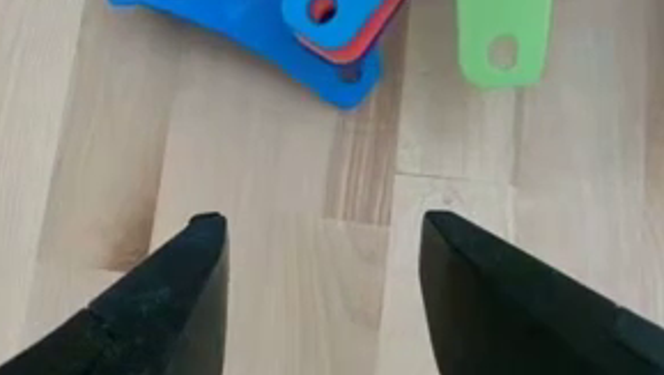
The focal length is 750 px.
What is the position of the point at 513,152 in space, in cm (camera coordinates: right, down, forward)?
(7.0, -1.4, 30.0)

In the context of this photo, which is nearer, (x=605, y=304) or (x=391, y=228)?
(x=605, y=304)

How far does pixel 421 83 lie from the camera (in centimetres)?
30.5

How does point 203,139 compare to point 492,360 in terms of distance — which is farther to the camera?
point 203,139

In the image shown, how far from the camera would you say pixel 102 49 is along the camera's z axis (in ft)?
1.019

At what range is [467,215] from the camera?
297 mm

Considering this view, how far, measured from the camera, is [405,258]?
0.296m

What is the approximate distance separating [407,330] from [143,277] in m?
0.221

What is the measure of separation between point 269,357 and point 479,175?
0.353 ft

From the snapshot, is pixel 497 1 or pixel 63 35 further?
pixel 63 35

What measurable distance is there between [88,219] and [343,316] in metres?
0.111

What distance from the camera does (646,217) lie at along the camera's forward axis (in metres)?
0.296

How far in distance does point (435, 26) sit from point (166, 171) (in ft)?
0.414

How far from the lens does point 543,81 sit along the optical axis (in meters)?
0.303

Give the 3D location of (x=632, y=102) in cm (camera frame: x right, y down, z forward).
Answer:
(11.6, -3.4, 30.2)

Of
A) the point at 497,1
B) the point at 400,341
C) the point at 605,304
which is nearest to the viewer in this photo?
the point at 605,304

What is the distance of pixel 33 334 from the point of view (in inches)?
11.63

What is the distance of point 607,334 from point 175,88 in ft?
0.847

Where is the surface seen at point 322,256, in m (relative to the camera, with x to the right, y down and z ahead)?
(-0.005, 0.026, 0.297)

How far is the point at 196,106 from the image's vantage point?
1.005ft

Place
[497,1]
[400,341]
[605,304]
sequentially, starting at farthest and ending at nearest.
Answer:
1. [400,341]
2. [497,1]
3. [605,304]

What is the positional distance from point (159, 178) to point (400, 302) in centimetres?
10.8

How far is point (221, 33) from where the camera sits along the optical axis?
0.944 feet
